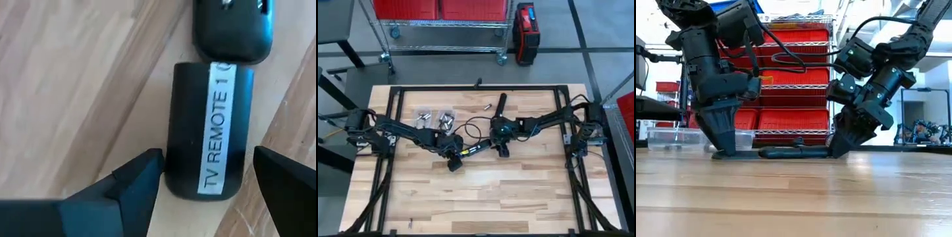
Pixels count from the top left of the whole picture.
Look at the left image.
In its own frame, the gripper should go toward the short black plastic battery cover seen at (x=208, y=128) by 0.2 centimetres to the left and 2.0 centimetres up.
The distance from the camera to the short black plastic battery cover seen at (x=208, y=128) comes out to 9.4 centimetres.
